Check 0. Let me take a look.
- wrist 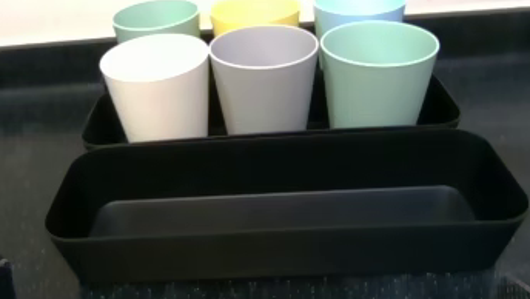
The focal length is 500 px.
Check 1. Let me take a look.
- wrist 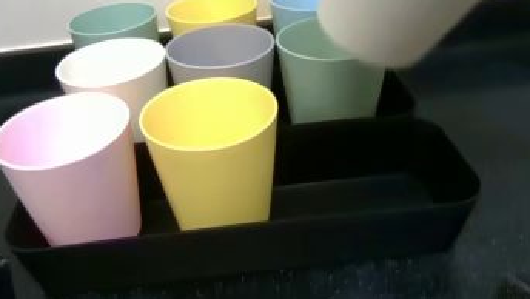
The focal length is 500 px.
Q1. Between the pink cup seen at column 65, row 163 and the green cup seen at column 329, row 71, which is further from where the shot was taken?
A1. The green cup.

